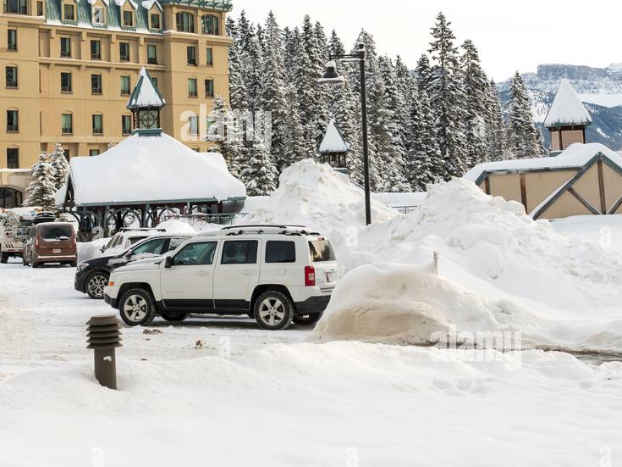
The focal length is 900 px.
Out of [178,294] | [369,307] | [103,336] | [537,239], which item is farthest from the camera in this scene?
[537,239]

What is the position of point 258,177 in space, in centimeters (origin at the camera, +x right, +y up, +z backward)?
(-424, 451, -7285)

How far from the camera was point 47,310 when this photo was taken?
19811 millimetres

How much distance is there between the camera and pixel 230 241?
671 inches

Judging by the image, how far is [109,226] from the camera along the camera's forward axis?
38.4 m

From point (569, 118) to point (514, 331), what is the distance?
3762cm

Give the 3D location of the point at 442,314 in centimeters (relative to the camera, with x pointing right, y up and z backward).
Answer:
(203, -126, -1450)

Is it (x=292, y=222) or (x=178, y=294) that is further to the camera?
(x=292, y=222)

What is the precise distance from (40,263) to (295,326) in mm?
20021

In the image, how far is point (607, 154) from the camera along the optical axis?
120 feet

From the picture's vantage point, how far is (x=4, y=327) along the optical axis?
16.8 m

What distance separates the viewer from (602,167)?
3648 cm

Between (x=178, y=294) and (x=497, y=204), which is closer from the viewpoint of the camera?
(x=178, y=294)

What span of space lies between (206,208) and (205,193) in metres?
5.82

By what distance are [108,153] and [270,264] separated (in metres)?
24.1

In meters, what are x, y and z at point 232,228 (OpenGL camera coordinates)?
(-1.54, 0.10, -17.63)

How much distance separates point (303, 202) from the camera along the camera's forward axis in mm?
36985

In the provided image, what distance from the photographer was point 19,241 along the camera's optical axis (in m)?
38.6

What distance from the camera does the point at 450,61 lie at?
80180 mm

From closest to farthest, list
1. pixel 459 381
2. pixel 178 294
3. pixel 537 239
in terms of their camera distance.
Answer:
pixel 459 381 < pixel 178 294 < pixel 537 239

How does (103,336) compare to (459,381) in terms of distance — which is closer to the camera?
(103,336)

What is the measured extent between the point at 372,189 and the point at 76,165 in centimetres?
3861

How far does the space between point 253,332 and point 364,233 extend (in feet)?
36.4
